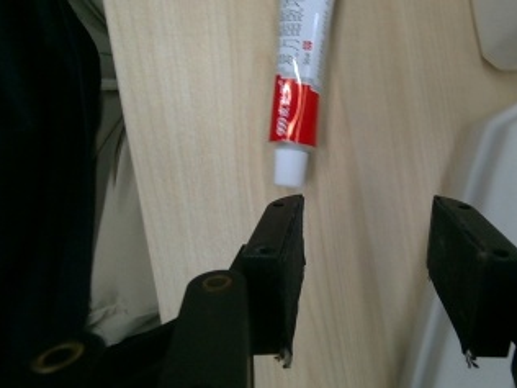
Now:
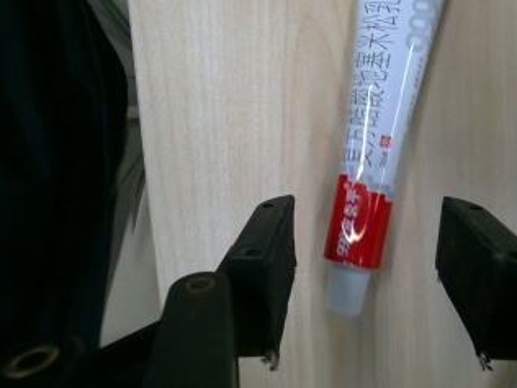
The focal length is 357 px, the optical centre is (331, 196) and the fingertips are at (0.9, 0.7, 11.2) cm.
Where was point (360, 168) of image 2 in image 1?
[289, 68]
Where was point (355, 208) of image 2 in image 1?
[288, 98]
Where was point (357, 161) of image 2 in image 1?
[287, 63]
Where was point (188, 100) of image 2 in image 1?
[152, 37]
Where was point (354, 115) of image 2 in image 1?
[282, 29]
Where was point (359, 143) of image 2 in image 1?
[287, 49]
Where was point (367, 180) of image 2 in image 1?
[295, 76]
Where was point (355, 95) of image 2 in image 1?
[282, 15]
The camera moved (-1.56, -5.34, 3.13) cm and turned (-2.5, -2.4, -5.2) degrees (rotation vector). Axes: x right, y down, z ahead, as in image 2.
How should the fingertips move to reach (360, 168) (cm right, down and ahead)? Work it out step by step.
In image 1: (289, 68)
Lens distortion: small
With the camera's turn undone = (289, 68) rotated by (2.5, 2.4, 5.2) degrees = (316, 48)
Disparity in y = 48 - 168 = -120 px
Pixels from centre = 48 - 196 = -148 px
Depth = (focal length * move down - pixels from centre * move ahead) / disparity = (357 * (-5.34) - (-148) * 3.13) / (-120) = (-1906.38 - (-463.24)) / (-120) = -1443.14 / (-120) = 12.0 cm
Right of the camera = (x - centre x) * depth / focal length = (360 - 331) * 12.0 / 357 = 1.0 cm
Down from the camera = (y - centre y) * depth / focal length = (168 - 196) * 12.0 / 357 = -0.9 cm
Offset = (right, down, depth) - fingertips = (1.0, -0.9, 12.0) - (0.9, 0.7, 11.2) = (0.1, -1.6, 0.8) cm
Would closing now pinch that exact spot? maybe
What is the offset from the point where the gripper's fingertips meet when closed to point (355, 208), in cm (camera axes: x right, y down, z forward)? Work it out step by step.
In image 1: (288, 98)
Lens distortion: small
With the camera's turn undone = (288, 98) rotated by (2.5, 2.4, 5.2) degrees = (312, 79)
Disparity in y = 79 - 208 = -129 px
Pixels from centre = 79 - 196 = -117 px
Depth = (focal length * move down - pixels from centre * move ahead) / disparity = (357 * (-5.34) - (-117) * 3.13) / (-129) = (-1906.38 - (-366.21)) / (-129) = -1540.17 / (-129) = 11.9 cm
Right of the camera = (x - centre x) * depth / focal length = (355 - 331) * 11.9 / 357 = 0.8 cm
Down from the camera = (y - centre y) * depth / focal length = (208 - 196) * 11.9 / 357 = 0.4 cm
Offset = (right, down, depth) - fingertips = (0.8, 0.4, 11.9) - (0.9, 0.7, 11.2) = (-0.1, -0.3, 0.7) cm
Would closing now pinch that exact spot? maybe
